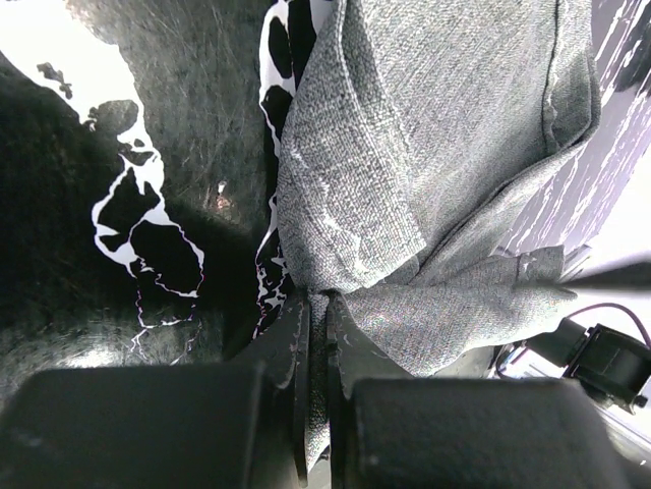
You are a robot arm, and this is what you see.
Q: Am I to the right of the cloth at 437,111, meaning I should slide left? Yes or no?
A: No.
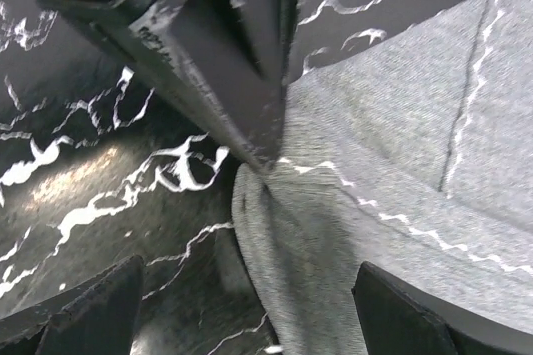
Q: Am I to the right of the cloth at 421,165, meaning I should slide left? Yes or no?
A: No.
